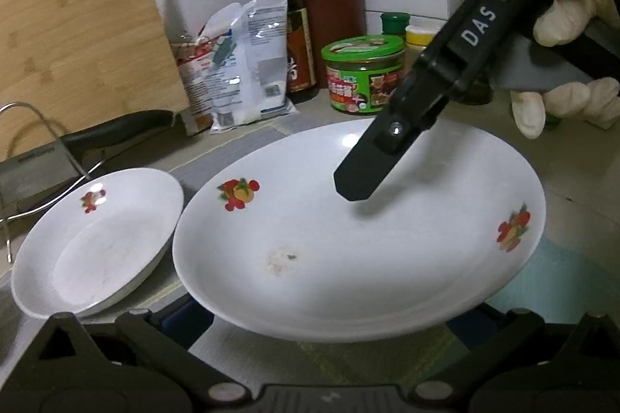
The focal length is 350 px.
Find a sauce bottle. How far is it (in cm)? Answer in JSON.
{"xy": [293, 30], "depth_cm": 40.4}
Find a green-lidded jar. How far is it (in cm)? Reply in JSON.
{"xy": [363, 77], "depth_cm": 38.5}
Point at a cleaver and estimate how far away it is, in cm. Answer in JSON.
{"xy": [27, 171], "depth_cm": 26.2}
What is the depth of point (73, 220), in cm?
28.4
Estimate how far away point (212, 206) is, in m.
0.186
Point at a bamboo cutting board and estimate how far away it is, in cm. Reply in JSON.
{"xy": [60, 30], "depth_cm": 26.3}
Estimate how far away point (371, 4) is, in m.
0.481
